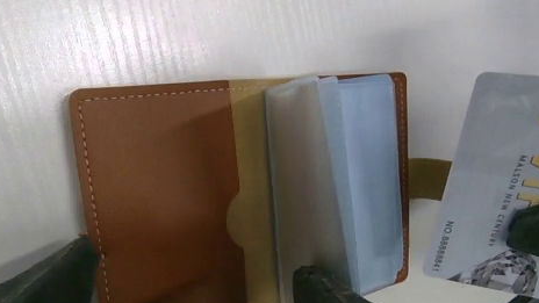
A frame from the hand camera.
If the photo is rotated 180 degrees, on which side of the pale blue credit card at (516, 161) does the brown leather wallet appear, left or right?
Right
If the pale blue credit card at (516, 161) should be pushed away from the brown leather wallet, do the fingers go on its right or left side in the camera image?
Left
